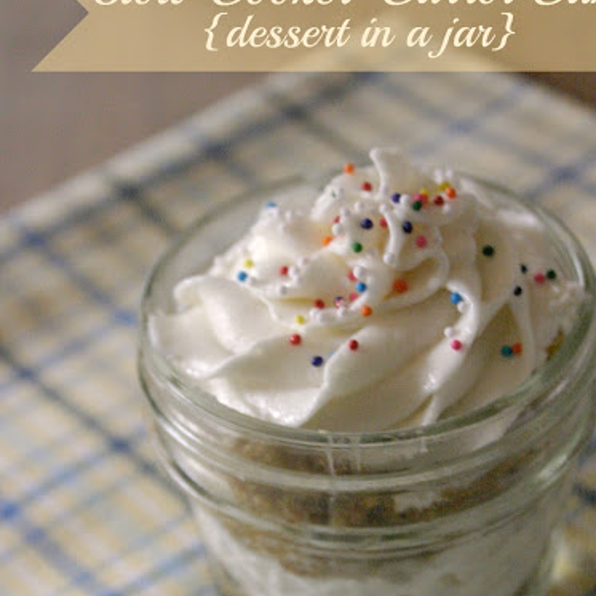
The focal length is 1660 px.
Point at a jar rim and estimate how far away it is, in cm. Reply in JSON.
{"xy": [408, 435], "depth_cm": 23.7}
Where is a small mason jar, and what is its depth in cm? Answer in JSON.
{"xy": [379, 497], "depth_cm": 24.3}
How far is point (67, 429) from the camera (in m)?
0.324
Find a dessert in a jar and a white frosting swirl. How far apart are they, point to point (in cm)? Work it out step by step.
Dessert in a jar: pixel (376, 409), depth ~ 24.5 cm
White frosting swirl: pixel (373, 302), depth ~ 24.7 cm
Offset across the image ~ 1.6 cm
Depth offset = 24.7 - 24.5 = 0.2 cm
Straight-line distance = sqrt(offset across the image**2 + depth offset**2) = sqrt(1.6**2 + 0.2**2) = 1.6 cm
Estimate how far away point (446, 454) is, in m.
0.240
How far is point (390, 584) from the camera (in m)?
0.254
